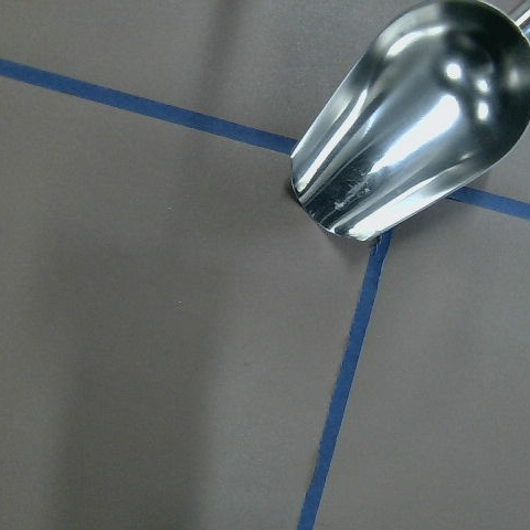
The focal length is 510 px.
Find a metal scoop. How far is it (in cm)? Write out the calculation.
Location: (436, 102)
Endpoints: (365, 54), (499, 158)
Apparent size = √((499 - 365)² + (158 - 54)²) = 170 px
True size ≈ 9.7 cm
Depth = focal length · true size / apparent size = 510 · 9.7 / 170 = 29.1 cm
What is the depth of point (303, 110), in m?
0.321
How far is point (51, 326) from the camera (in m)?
0.318
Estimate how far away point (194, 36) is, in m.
0.316
